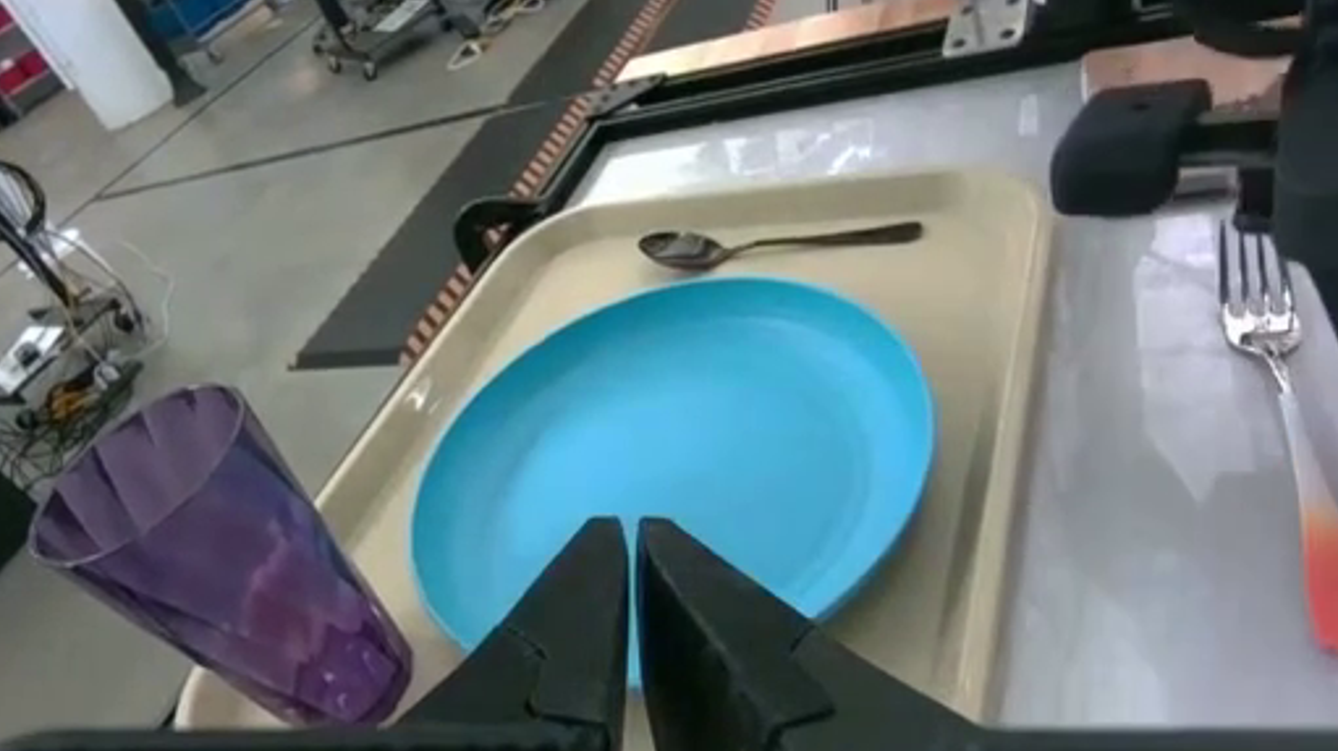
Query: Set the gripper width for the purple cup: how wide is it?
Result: about 77 mm
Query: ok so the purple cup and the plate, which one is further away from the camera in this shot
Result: the plate
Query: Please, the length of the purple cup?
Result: about 173 mm
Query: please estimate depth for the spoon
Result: about 545 mm
